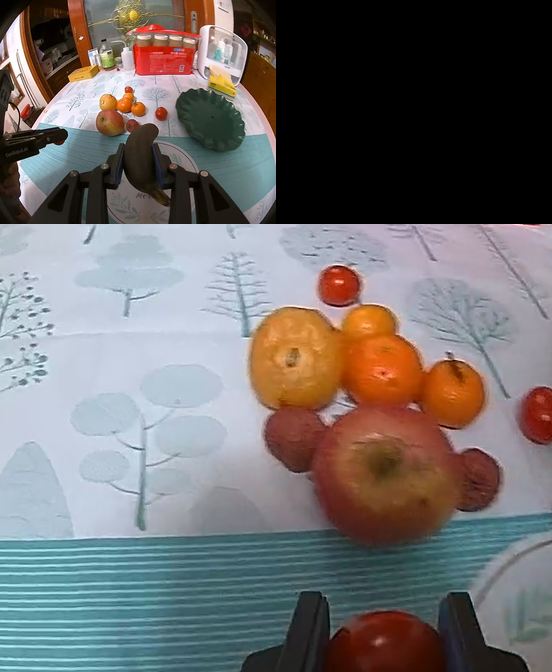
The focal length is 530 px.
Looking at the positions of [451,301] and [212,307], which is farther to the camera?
[451,301]

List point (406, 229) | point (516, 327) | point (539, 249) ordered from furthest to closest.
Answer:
point (539, 249), point (406, 229), point (516, 327)

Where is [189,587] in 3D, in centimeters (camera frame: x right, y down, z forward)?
(-3.9, 5.9, 22.2)

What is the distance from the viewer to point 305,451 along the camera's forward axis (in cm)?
25.1

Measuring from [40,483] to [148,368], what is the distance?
9.1 cm

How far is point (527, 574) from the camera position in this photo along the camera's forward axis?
0.24 metres

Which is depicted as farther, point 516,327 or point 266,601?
point 516,327

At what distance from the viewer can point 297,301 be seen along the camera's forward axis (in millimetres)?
348

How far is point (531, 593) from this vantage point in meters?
0.24

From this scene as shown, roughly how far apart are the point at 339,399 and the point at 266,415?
1.74 inches

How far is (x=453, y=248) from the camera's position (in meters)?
0.43

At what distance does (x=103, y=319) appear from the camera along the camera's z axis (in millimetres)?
315

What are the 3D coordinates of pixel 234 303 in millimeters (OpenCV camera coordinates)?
(-29, -94, 338)

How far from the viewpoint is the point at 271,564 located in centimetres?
23.4

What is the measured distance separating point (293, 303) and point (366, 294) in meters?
0.06

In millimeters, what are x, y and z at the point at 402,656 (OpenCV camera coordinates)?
(25, 43, 101)

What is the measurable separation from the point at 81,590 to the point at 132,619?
0.03 m

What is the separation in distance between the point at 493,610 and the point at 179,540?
152 mm

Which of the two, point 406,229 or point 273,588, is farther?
point 406,229

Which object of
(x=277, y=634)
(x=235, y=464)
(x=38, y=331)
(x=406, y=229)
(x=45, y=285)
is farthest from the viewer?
(x=406, y=229)

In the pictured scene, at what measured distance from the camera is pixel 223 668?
0.20 metres

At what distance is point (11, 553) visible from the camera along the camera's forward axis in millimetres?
219

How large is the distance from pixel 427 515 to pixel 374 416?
0.157ft
